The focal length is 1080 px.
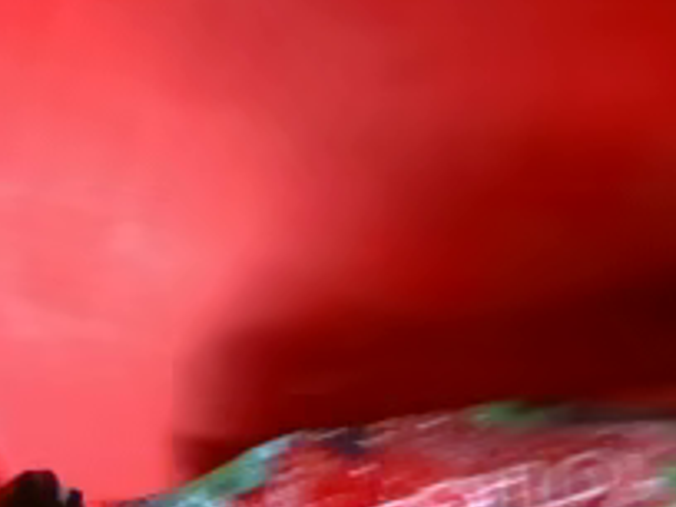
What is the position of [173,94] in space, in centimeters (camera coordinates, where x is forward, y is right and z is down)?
(11.7, -1.8, -1.7)

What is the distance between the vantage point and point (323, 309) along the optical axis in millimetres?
118

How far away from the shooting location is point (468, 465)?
0.113 m

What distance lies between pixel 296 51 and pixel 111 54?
2.1cm

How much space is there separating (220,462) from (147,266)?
0.023 m

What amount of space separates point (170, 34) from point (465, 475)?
0.056m

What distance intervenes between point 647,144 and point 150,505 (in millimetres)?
68

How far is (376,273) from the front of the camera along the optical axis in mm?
116

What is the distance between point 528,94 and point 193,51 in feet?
0.118

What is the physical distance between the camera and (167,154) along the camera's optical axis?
11.8 cm

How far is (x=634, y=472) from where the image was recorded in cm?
10.9

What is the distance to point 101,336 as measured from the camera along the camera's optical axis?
0.407 ft

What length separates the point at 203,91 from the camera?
11.6 cm

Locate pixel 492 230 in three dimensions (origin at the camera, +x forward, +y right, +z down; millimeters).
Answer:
(113, 16, -3)

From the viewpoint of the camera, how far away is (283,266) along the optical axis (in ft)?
0.388

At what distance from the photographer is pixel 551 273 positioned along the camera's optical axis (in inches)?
4.43

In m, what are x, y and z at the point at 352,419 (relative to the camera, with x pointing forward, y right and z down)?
(0.120, 0.002, 0.018)
